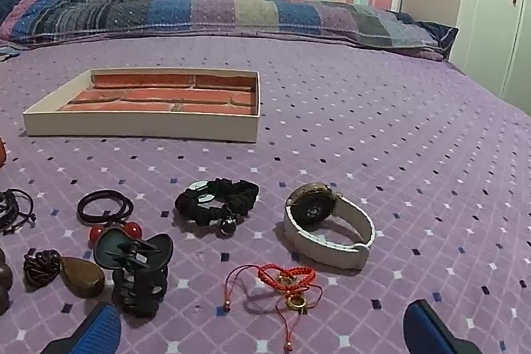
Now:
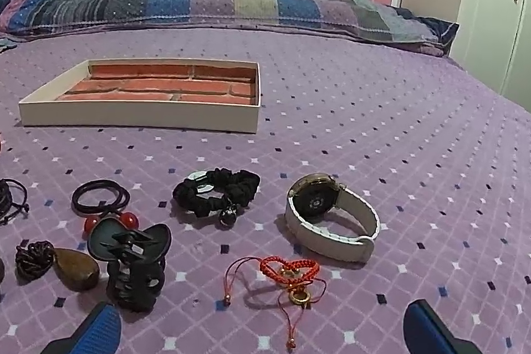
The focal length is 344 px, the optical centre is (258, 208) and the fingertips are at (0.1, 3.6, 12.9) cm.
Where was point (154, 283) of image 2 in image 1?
[157, 290]
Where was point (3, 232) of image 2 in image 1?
[10, 241]
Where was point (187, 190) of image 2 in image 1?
[188, 200]
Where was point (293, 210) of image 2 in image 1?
[291, 219]
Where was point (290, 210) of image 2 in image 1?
[287, 219]
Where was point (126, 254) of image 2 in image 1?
[130, 262]
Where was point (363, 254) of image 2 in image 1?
[358, 261]
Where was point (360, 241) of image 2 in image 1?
[355, 248]
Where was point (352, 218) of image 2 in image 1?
[348, 226]
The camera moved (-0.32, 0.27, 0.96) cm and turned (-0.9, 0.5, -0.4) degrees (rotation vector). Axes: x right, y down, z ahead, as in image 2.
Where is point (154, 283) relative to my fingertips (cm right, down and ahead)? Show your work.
In image 1: (157, 290)
Lens distortion: small
Without the rotation = (157, 290) rotated by (0.9, -0.5, 0.4) degrees = (154, 284)
Disparity in y = 284 - 283 = 1 px, too small to triangulate
Depth by eye ≈ 19.4 cm
Right of the camera ≈ -6.2 cm
Down from the camera ≈ 4.4 cm
Offset = (right, down, depth) - fingertips = (-6.2, 4.4, 19.4) - (0.1, 3.6, 12.9) = (-6.3, 0.8, 6.5) cm
Between the fingers? no
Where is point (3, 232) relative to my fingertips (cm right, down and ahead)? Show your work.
In image 1: (10, 241)
Lens distortion: too large to triangulate
Depth by eye ≈ 22.6 cm
Right of the camera ≈ -21.2 cm
Down from the camera ≈ 2.0 cm
Offset = (right, down, depth) - fingertips = (-21.2, 2.0, 22.6) - (0.1, 3.6, 12.9) = (-21.3, -1.6, 9.7) cm
Between the fingers? no
